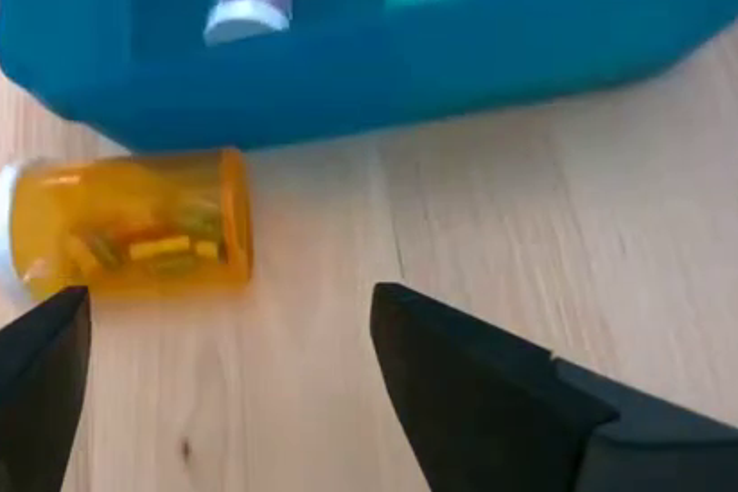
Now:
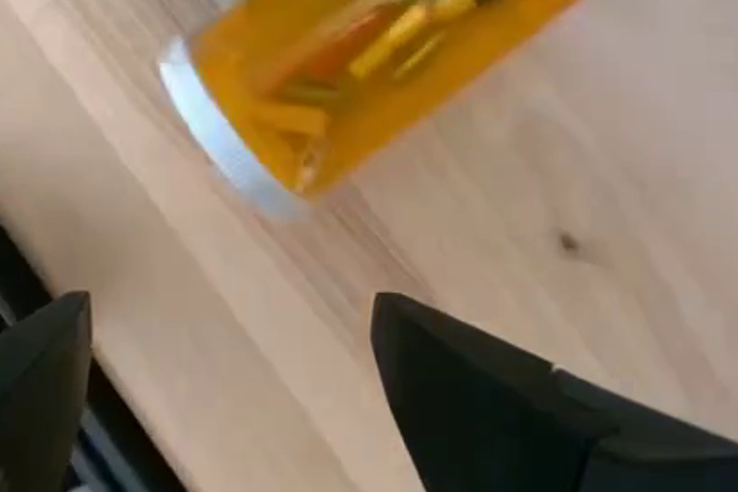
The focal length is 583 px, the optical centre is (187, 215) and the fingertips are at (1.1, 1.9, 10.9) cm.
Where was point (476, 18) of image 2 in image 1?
[212, 264]
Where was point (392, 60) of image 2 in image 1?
[155, 258]
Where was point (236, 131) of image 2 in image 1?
[9, 224]
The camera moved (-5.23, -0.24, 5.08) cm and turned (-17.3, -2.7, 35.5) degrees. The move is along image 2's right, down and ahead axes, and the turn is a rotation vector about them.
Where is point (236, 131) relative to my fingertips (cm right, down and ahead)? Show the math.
Same point in image 1: (9, 224)
Lens distortion: small
With the camera's turn undone = (9, 224) rotated by (17.3, 2.7, -35.5) degrees = (20, 152)
Parallax in x = 20 - 236 = -216 px
Pixels from centre = 20 - 187 = -167 px
Depth = (focal length * move right - pixels from centre * move ahead) / parallax = (583 * (-5.23) - (-167) * 5.08) / (-216) = (-3049.09 - (-848.36)) / (-216) = -2200.73 / (-216) = 10.2 cm
Right of the camera = (x - centre x) * depth / focal length = (236 - 187) * 10.2 / 583 = 0.9 cm
Down from the camera = (y - centre y) * depth / focal length = (131 - 215) * 10.2 / 583 = -1.5 cm
Offset = (right, down, depth) - fingertips = (0.9, -1.5, 10.2) - (1.1, 1.9, 10.9) = (-0.2, -3.4, -0.7) cm
Between the fingers? no
